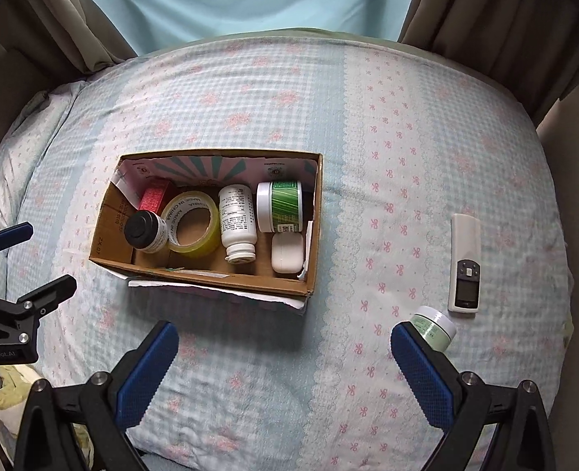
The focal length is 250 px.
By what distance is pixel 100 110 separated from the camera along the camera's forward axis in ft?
1.724

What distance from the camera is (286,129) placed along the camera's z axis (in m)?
0.426

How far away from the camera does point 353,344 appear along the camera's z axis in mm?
316

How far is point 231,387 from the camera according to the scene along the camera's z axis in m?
0.301

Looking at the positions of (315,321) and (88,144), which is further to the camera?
(88,144)

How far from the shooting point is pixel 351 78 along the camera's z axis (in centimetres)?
46.4

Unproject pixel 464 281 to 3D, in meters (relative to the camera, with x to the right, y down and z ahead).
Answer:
(0.270, 0.065, 0.313)

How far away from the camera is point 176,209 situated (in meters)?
0.365

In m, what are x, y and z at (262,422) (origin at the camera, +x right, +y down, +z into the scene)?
(-0.037, 0.263, 0.282)

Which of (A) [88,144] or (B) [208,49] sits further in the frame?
(B) [208,49]

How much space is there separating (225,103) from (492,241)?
1.902 ft

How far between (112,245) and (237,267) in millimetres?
206

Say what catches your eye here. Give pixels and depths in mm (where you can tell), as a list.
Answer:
- cardboard box (312, 218)
- yellowish cloth (9, 386)
- small green jar (435, 327): 258 mm
- white remote (464, 263): 318 mm
- blue checked sheet (242, 95): 466 mm

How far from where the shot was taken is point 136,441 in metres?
0.263

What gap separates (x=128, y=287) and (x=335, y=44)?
710 millimetres

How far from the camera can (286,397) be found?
0.971 ft

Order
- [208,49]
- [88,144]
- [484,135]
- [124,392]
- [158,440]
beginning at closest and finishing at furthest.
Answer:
1. [124,392]
2. [158,440]
3. [484,135]
4. [88,144]
5. [208,49]

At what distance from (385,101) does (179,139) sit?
0.421 metres
